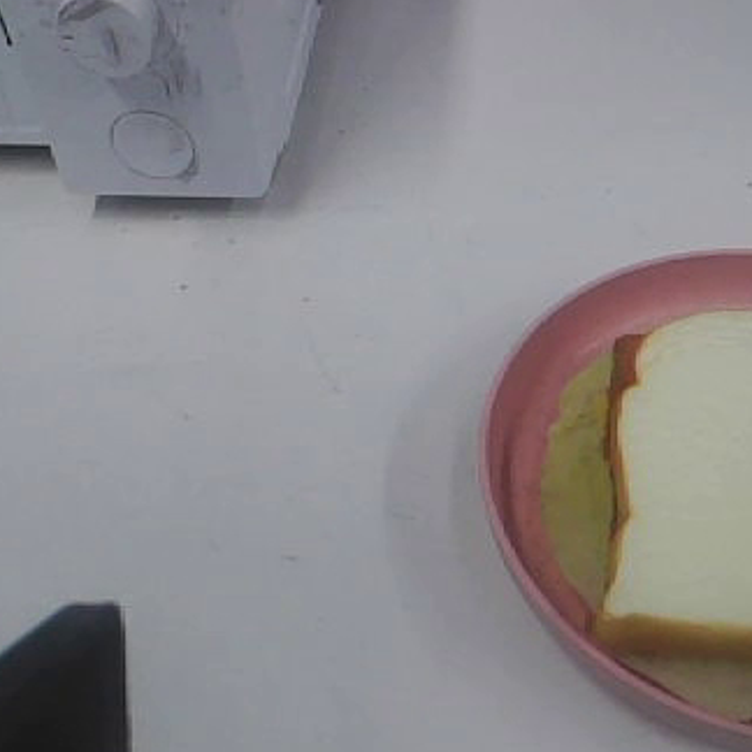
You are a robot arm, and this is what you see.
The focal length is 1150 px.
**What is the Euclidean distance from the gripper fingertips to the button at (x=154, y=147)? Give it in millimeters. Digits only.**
429

